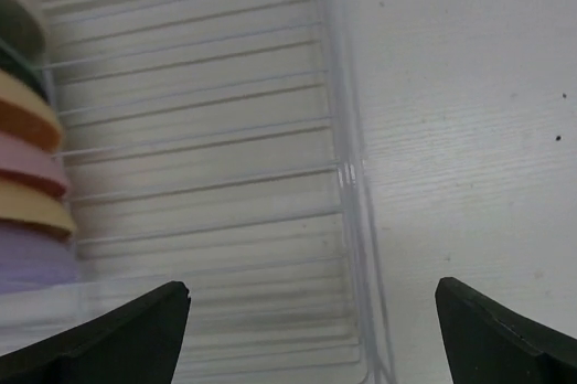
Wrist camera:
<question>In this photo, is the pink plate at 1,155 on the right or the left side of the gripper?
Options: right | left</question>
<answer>left</answer>
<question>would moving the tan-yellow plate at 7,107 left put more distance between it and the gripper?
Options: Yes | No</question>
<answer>Yes</answer>
